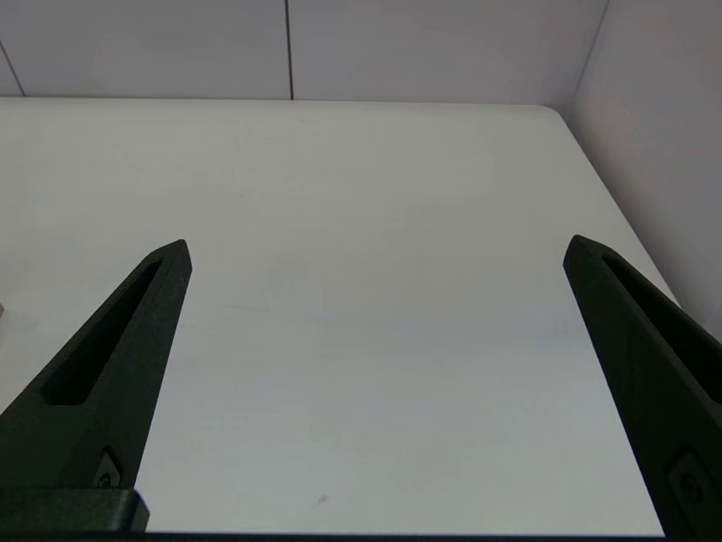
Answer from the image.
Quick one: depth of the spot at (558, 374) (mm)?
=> 373 mm.
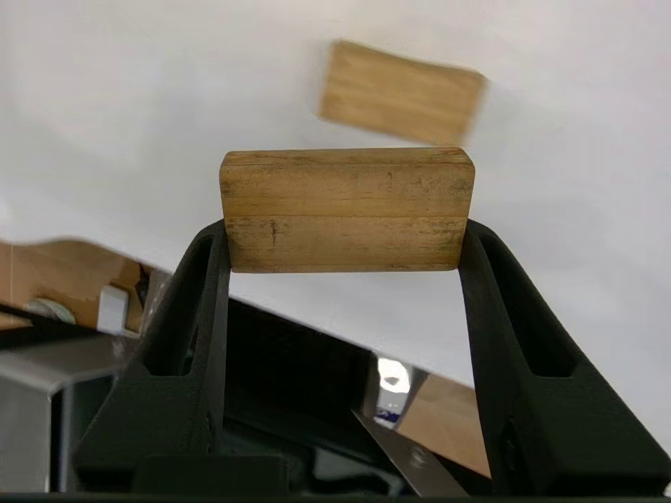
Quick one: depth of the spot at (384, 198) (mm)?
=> 125 mm.
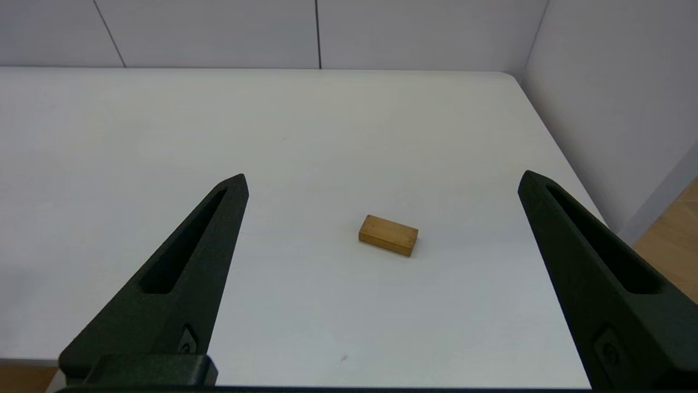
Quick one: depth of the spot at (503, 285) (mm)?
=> 341 mm.
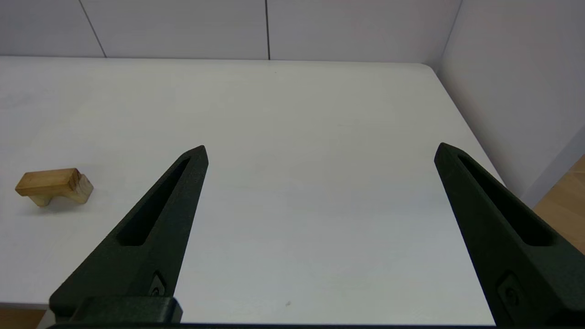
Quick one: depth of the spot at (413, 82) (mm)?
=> 619 mm.
